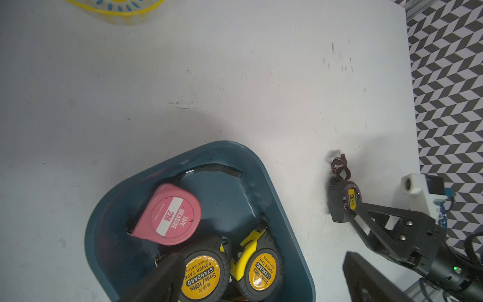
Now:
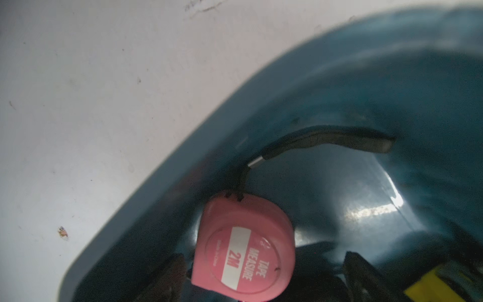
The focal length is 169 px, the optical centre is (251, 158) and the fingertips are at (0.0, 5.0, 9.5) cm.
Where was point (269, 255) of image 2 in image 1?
[189, 213]
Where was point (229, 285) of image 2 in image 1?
[160, 233]
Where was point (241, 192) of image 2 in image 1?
[179, 183]
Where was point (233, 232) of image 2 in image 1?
[173, 200]
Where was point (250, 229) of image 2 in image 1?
[183, 199]
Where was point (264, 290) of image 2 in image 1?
[181, 234]
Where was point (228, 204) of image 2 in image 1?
[173, 186]
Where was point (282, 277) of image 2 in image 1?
[192, 226]
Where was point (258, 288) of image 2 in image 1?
[178, 233]
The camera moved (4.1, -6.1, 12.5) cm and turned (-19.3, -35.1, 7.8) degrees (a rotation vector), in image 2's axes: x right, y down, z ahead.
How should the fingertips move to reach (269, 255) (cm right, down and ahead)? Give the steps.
In image 1: (189, 213)
Lens distortion: small
Corrected for the turn = (189, 213) rotated by (19.3, 35.1, -7.8) degrees = (301, 153)
Disparity in y = 153 - 255 = -102 px
Pixels from centre = 153 - 158 = -5 px
Depth = (focal length × move down - pixels from centre × move ahead) / disparity = (169 × (-6.1) - (-5) × 12.5) / (-102) = (-1030.9 - (-62.5)) / (-102) = -968.4 / (-102) = 9.5 cm
Right of the camera ≈ 1.0 cm
Down from the camera ≈ 5.1 cm
Offset = (right, down, depth) - fingertips = (1.0, 5.1, 9.5) - (0.0, 5.0, 9.5) = (1.0, 0.1, 0.0) cm
Between the fingers? yes
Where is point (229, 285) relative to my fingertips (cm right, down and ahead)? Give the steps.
In image 1: (160, 233)
Lens distortion: small
Corrected for the turn = (160, 233) rotated by (19.3, 35.1, -7.8) degrees = (280, 169)
Disparity in y = 169 - 285 = -116 px
Pixels from centre = 169 - 158 = 11 px
Depth = (focal length × move down - pixels from centre × move ahead) / disparity = (169 × (-6.1) - 11 × 12.5) / (-116) = (-1030.9 - 137.5) / (-116) = -1168.4 / (-116) = 10.1 cm
Right of the camera ≈ -1.4 cm
Down from the camera ≈ 7.1 cm
Offset = (right, down, depth) - fingertips = (-1.4, 7.1, 10.1) - (0.0, 5.0, 9.5) = (-1.4, 2.1, 0.6) cm
Between the fingers? no
